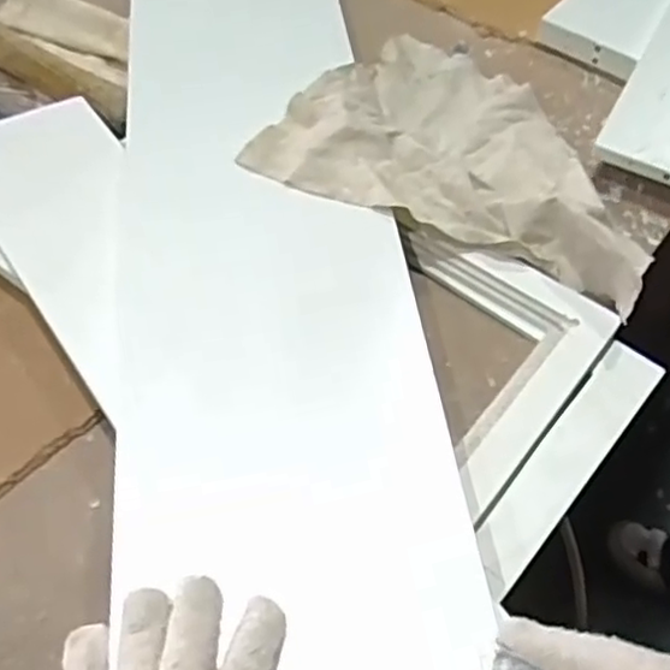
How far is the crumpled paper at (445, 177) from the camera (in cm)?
68.6
